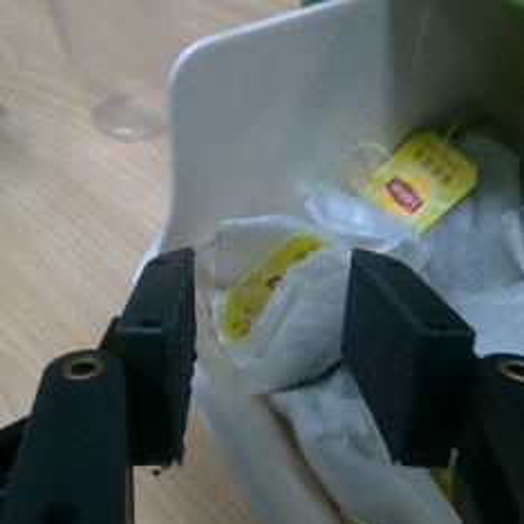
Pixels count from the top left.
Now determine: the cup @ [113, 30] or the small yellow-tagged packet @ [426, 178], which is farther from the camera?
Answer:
cup
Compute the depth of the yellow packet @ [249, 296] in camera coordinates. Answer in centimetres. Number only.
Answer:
14.5
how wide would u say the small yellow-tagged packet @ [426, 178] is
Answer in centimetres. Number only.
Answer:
2.8
